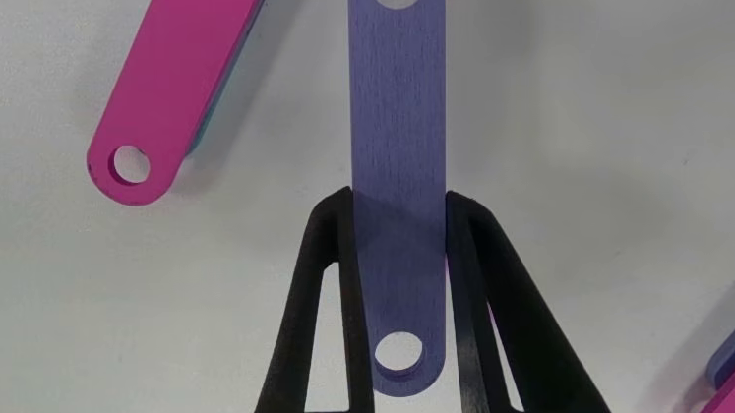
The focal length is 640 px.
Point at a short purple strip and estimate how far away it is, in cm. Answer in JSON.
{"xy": [398, 112], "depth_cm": 12.0}
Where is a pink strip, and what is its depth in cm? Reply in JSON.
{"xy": [191, 44], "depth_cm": 13.9}
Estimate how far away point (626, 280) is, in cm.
16.9
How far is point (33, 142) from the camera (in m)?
0.16
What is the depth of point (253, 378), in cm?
17.8
